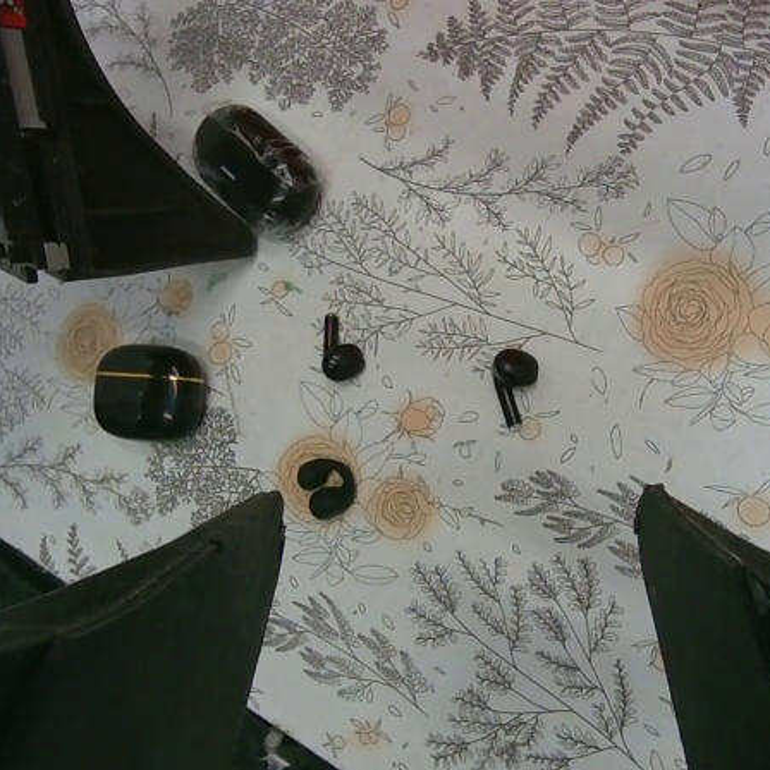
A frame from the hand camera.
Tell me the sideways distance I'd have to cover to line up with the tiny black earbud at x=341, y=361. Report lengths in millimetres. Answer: Left 52 millimetres.
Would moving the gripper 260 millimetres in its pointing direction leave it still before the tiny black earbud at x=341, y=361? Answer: Nope.
